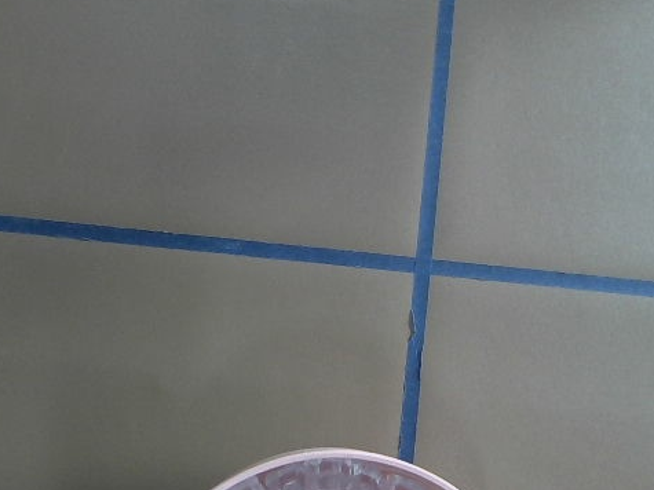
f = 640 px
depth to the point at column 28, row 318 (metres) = 0.381
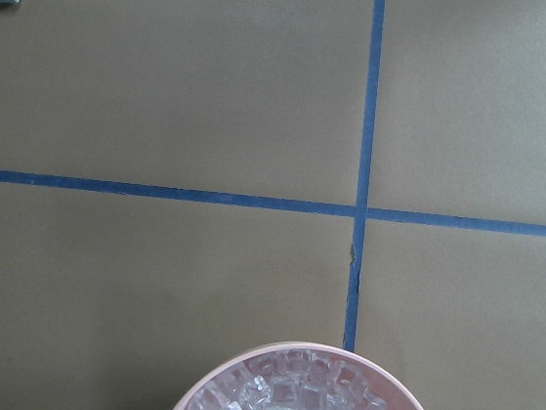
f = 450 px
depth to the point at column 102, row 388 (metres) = 0.385
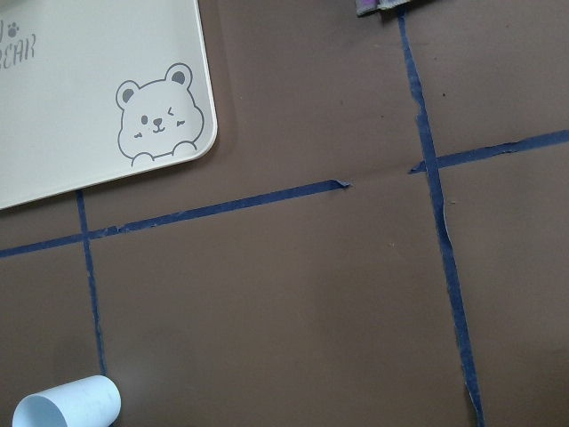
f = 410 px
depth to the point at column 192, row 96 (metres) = 0.443
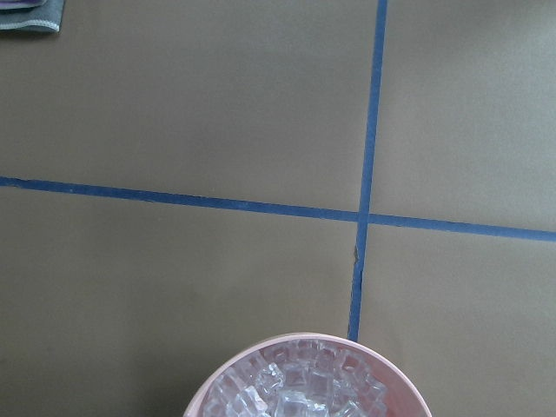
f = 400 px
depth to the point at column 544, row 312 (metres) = 0.409
